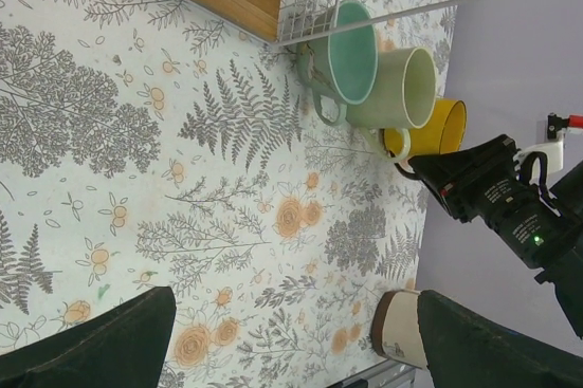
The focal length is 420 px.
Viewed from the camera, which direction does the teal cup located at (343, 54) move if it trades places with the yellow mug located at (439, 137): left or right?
right
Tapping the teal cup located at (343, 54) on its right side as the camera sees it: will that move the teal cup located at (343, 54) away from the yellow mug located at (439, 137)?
yes
